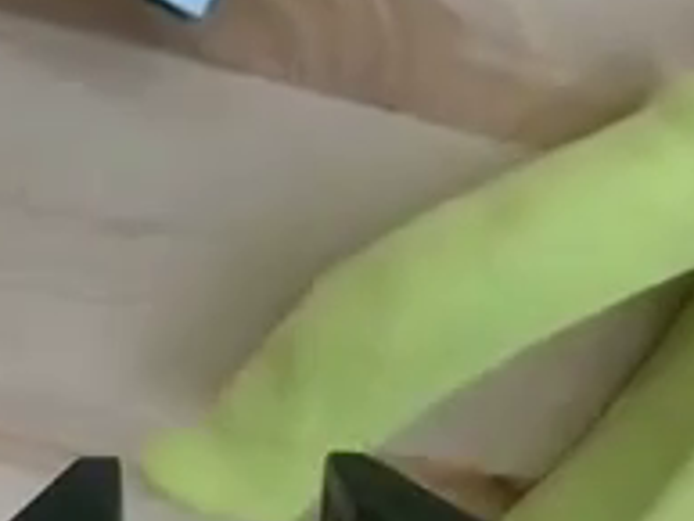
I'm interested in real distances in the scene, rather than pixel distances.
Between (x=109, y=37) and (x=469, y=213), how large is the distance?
4.4cm

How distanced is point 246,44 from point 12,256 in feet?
0.117

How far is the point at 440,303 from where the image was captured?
0.132 m

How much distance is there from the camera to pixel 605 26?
5.63 inches

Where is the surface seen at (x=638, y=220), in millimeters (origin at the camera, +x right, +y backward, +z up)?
(31, -135, 4)

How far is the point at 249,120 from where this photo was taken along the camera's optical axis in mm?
134

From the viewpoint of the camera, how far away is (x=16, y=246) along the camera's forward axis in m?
0.131

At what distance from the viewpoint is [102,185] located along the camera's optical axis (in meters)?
0.132

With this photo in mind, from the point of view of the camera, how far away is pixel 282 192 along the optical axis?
13.9cm

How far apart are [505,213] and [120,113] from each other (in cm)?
4.4

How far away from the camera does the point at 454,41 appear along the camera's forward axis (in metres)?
0.138

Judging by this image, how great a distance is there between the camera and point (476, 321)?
13.2 cm

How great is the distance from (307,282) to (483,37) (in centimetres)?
3.5

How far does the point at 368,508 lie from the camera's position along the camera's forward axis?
0.325 ft

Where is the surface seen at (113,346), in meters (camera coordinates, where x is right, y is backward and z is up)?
(-0.029, -0.141, -0.011)

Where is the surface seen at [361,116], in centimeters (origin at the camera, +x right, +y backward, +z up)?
(0.1, -13.8, 1.6)
